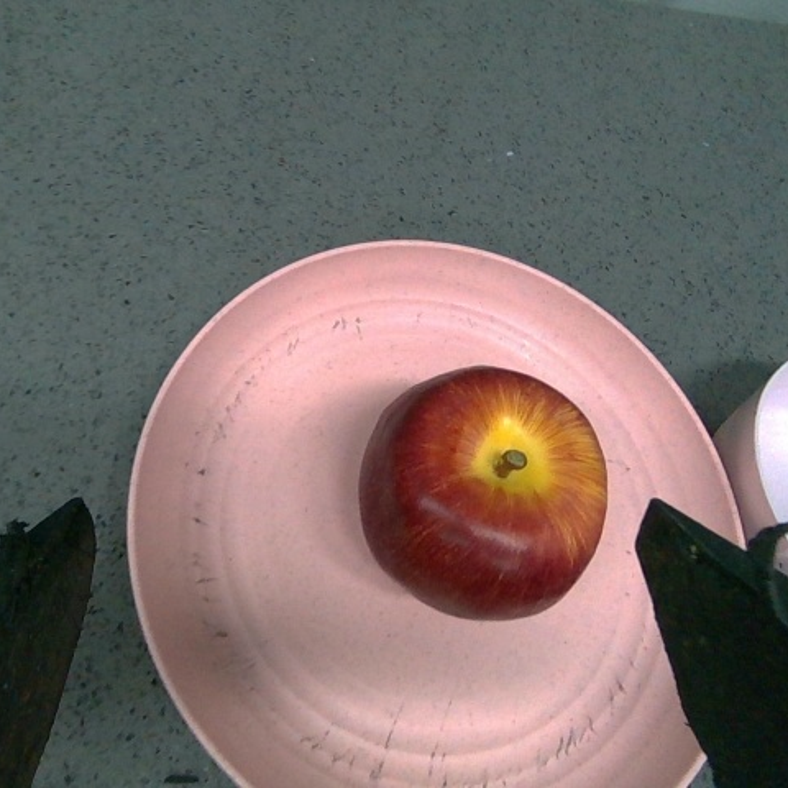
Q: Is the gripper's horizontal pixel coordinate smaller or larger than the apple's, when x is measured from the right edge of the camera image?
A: larger
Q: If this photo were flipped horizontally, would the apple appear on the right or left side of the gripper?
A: left
